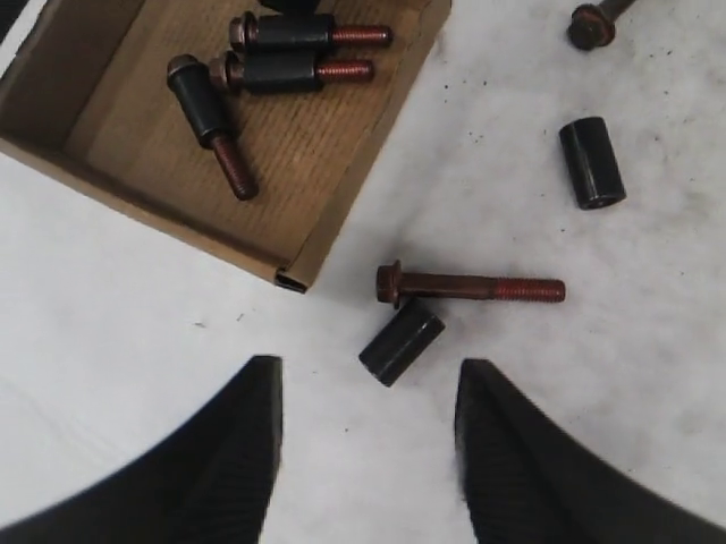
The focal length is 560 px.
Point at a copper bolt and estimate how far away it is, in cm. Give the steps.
Pixel: (467, 287)
Edge pixels: (376, 283), (564, 283)
Span in the image = 564 - 376 = 188 px
Physical span: about 7.5 cm
Depth = focal length * physical span / span in the image = 560 * 7.5 / 188 = 22.3 cm
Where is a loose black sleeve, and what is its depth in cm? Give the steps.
Pixel: (399, 341)
Edge pixels: (371, 372), (430, 310)
Span in the image = sqrt((430 - 371)^2 + (372 - 310)^2) = 86 px
Physical span: about 3.4 cm
Depth = focal length * physical span / span in the image = 560 * 3.4 / 86 = 22.1 cm
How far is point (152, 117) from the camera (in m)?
0.278
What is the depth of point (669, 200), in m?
0.227
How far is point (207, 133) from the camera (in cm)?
25.2
